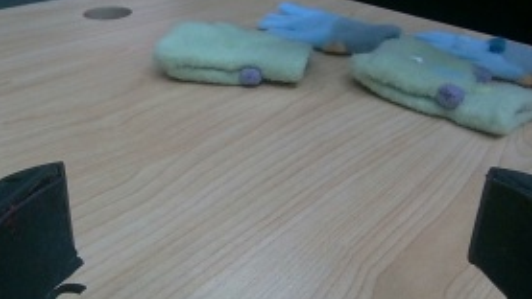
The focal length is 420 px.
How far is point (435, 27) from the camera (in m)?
0.425
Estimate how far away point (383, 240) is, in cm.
17.9
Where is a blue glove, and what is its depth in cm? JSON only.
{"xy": [519, 62], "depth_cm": 32.1}
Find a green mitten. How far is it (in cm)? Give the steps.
Pixel: (235, 52)
Edges: (154, 48), (307, 60)
Size in the image = √((307 - 154)² + (60 - 48)²) = 153 px
Real size ≈ 10.8 cm
Depth = focal length · real size / size in the image = 420 · 10.8 / 153 = 29.6 cm
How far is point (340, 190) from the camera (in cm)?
20.6
